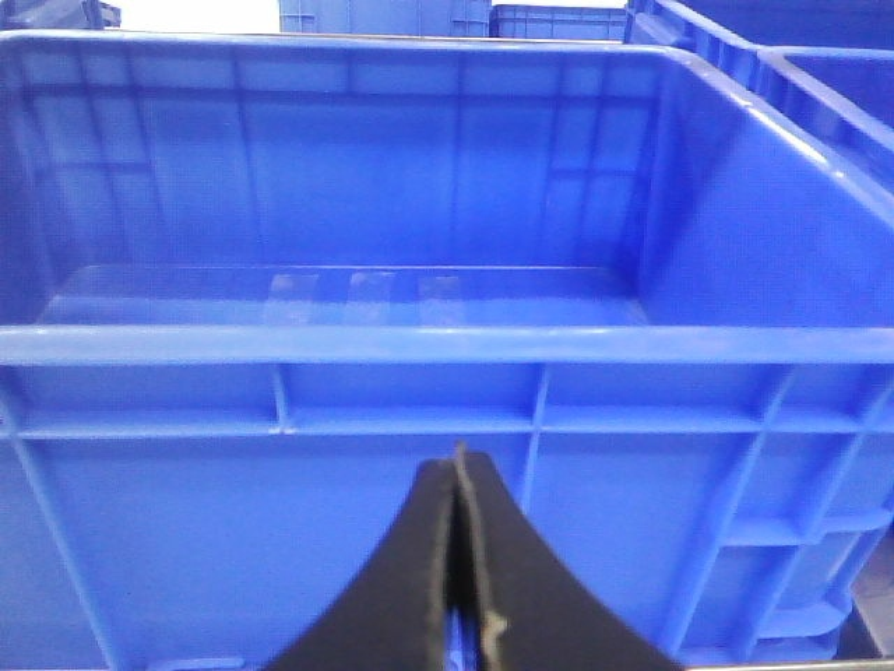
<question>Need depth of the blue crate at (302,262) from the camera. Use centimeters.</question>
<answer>approx. 48.6 cm</answer>
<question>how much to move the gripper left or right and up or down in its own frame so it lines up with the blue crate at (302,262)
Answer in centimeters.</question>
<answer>10.2 cm to the left, 6.1 cm down</answer>
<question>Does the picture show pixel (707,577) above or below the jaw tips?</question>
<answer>below</answer>
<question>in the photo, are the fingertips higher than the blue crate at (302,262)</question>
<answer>no</answer>
